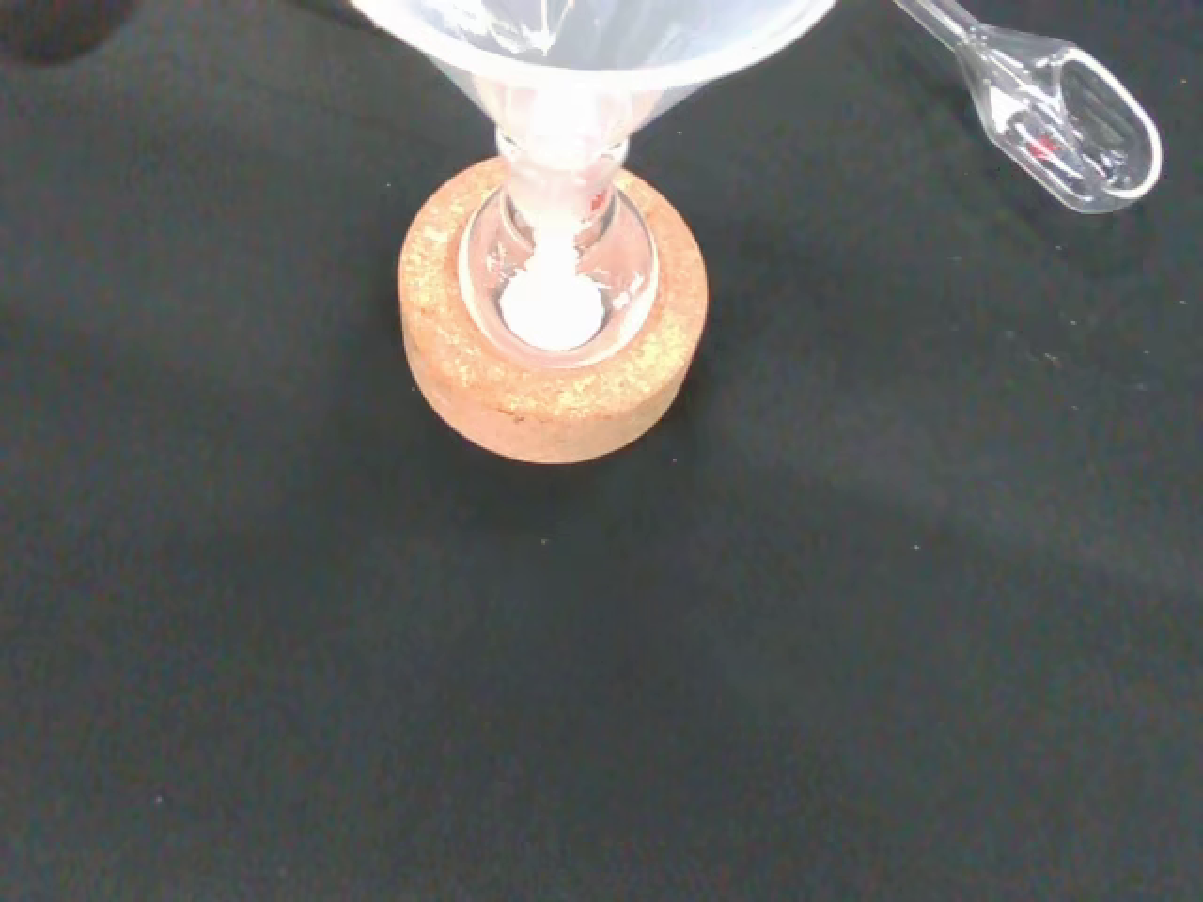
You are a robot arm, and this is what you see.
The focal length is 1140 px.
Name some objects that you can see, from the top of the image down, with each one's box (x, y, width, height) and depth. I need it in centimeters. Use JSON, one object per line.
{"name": "clear plastic scoop", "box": [895, 0, 267, 214], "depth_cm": 35.3}
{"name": "round cork stand", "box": [398, 160, 311, 304], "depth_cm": 27.6}
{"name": "white powder", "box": [500, 231, 105, 120], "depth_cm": 27.9}

